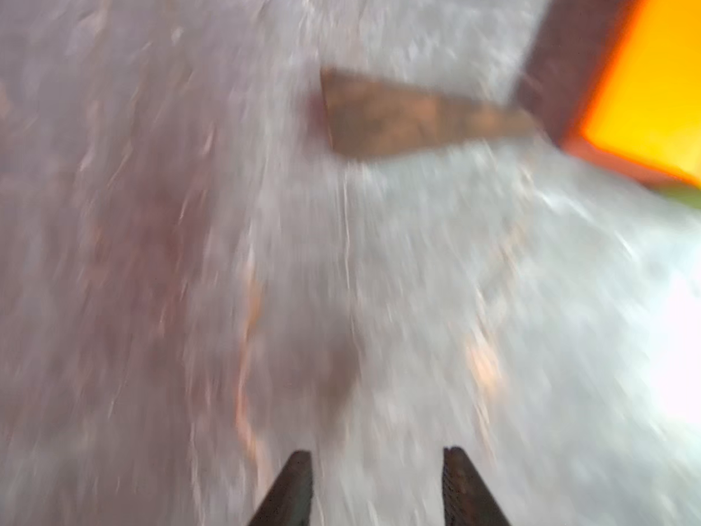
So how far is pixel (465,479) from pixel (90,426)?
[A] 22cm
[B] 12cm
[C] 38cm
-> [A] 22cm
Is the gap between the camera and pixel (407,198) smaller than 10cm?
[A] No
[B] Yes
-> [A] No
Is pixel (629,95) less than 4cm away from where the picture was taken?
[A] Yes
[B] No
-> [B] No
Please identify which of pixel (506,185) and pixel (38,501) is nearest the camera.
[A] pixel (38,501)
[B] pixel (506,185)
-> [B] pixel (506,185)
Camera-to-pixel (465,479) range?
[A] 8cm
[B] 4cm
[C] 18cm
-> [A] 8cm
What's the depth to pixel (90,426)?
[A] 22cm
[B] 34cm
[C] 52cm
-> [A] 22cm
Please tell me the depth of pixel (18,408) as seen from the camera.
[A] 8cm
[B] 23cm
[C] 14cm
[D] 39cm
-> [B] 23cm
